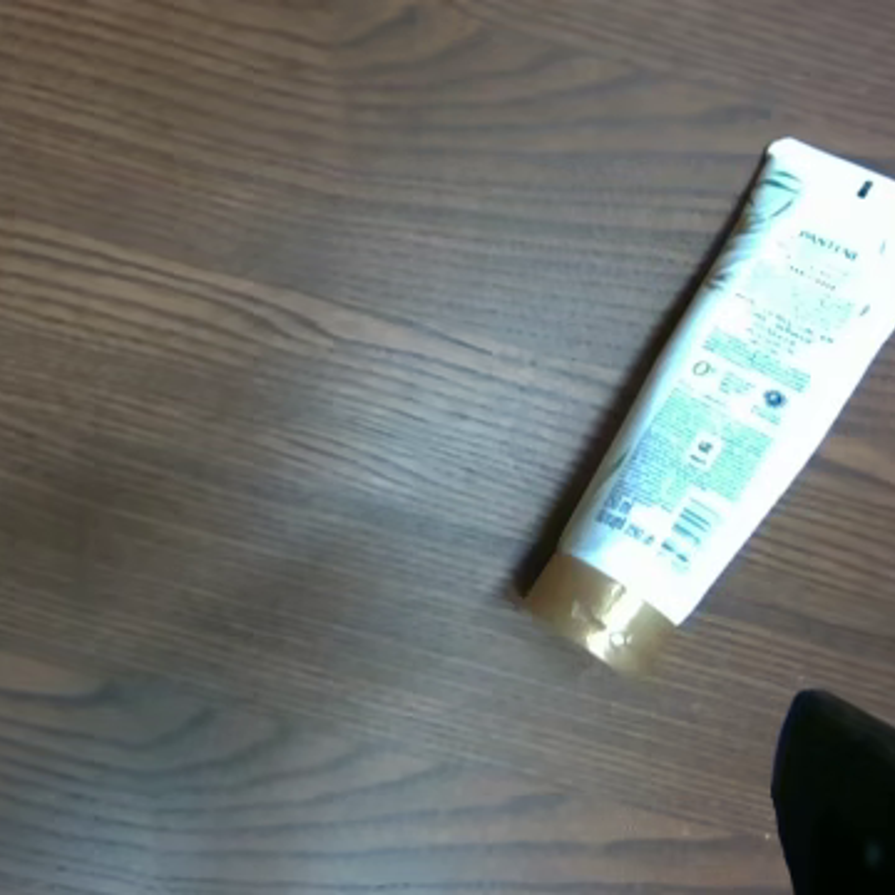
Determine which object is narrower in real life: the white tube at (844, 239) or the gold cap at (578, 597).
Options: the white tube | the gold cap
the gold cap
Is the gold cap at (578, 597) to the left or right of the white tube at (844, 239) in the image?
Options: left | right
left
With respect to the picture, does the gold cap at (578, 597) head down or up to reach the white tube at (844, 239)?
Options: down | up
up
